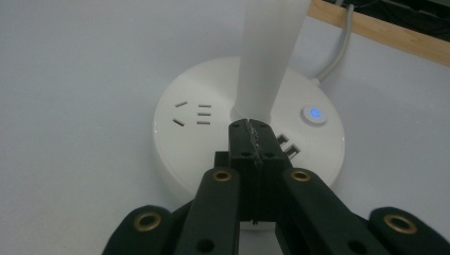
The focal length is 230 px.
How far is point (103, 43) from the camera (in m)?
0.216
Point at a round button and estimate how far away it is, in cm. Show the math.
Pixel: (313, 114)
Endpoints: (305, 106), (322, 124)
Span in the image = √((322 − 305)² + (124 − 106)²) = 25 px
Actual span ≈ 1.5 cm
Distance = focal length × actual span ÷ span in the image = 230 × 1.5 ÷ 25 = 13.8 cm
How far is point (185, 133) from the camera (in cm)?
13.1
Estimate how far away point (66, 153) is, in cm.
15.0
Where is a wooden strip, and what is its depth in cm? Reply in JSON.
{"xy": [411, 41], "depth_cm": 29.9}
